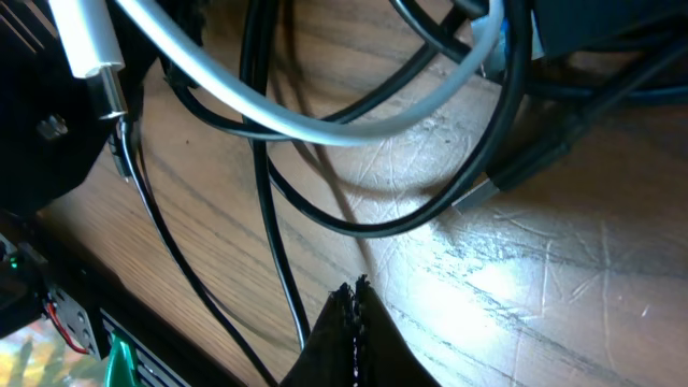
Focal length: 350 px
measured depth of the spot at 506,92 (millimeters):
82
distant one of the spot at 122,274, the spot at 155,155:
spot at 122,274
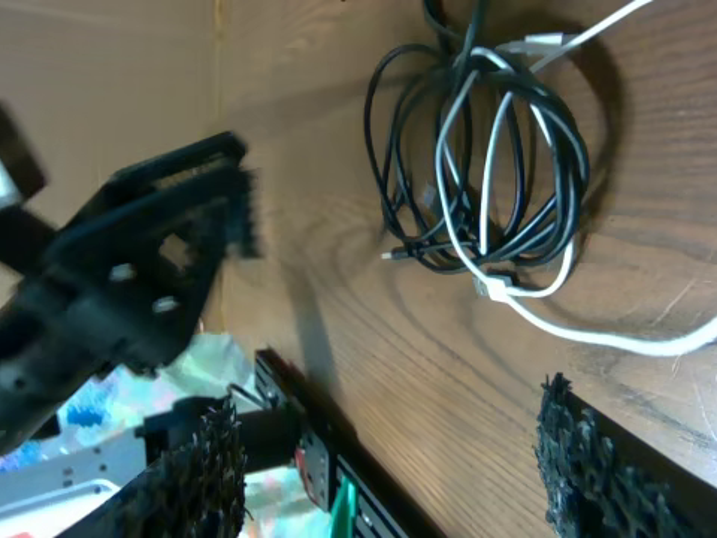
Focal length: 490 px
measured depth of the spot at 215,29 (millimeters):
937
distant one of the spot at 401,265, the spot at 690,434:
spot at 401,265
